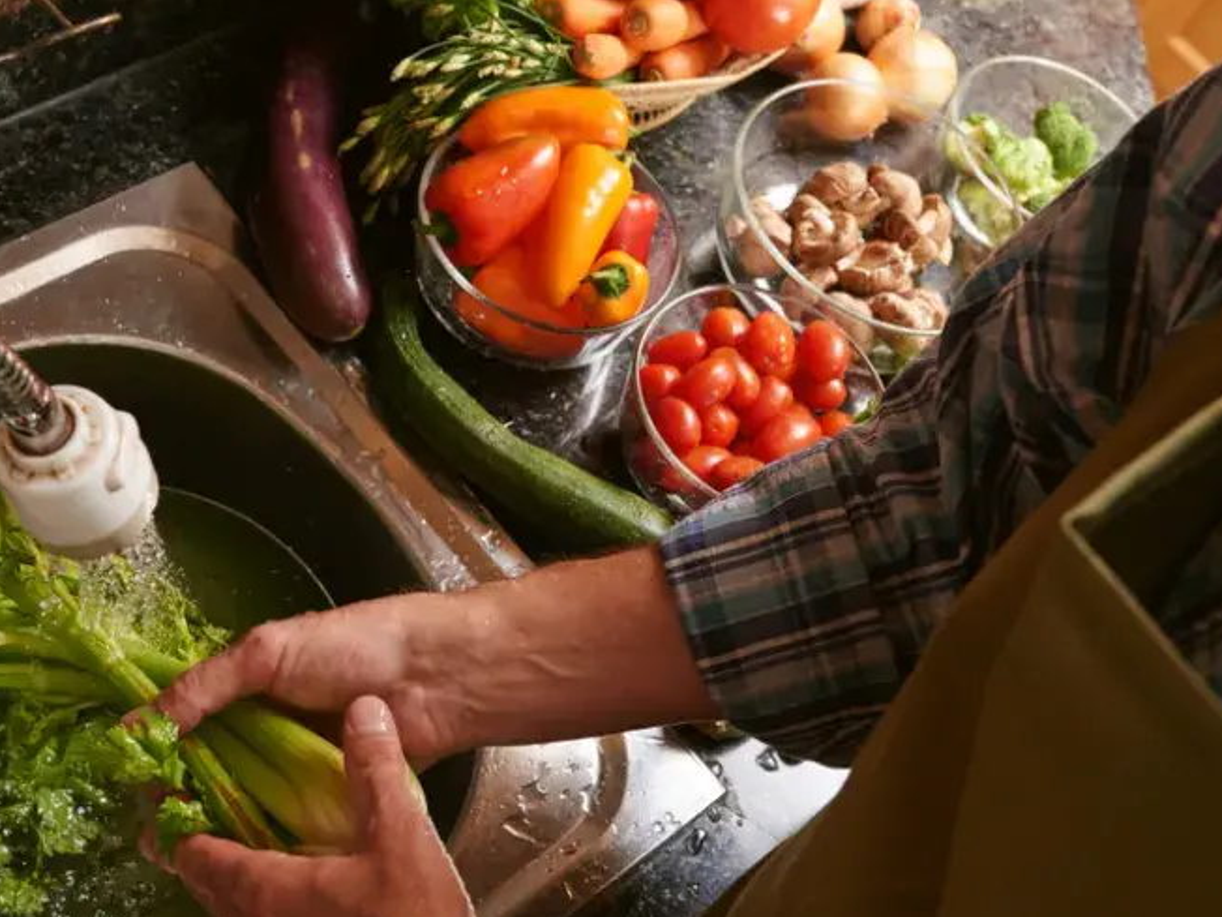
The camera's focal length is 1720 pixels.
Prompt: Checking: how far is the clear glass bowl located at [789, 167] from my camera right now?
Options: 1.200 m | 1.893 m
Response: 1.200 m

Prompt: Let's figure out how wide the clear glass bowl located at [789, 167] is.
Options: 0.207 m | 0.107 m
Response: 0.207 m

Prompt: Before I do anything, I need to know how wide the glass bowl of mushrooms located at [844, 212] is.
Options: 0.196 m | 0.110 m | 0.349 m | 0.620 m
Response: 0.196 m

